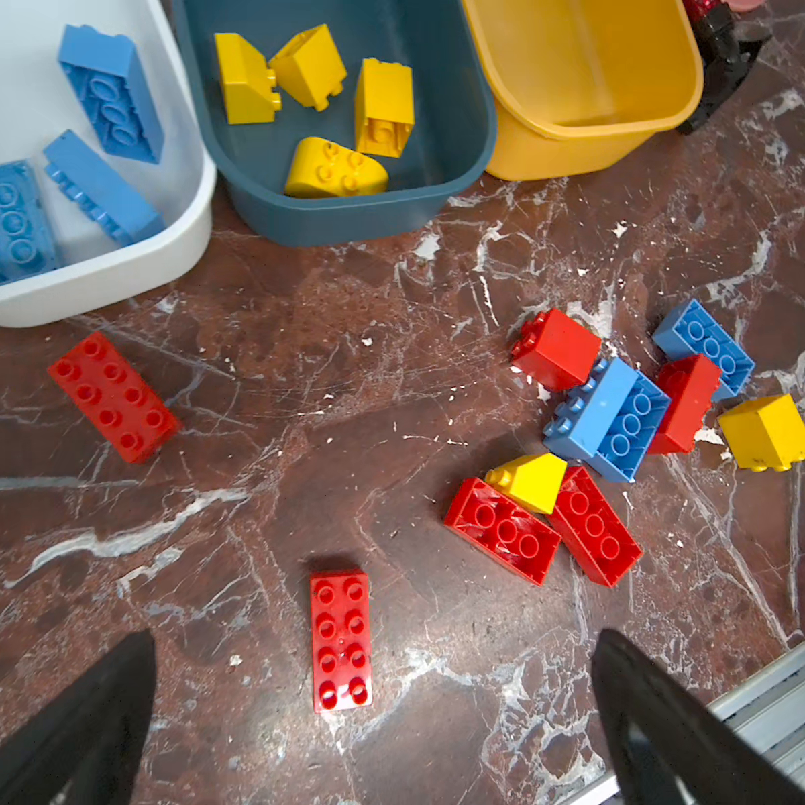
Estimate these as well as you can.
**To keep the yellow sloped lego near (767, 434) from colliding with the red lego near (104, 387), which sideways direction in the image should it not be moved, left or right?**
left

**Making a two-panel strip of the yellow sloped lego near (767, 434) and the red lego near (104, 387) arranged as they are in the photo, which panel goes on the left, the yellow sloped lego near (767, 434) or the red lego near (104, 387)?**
the red lego

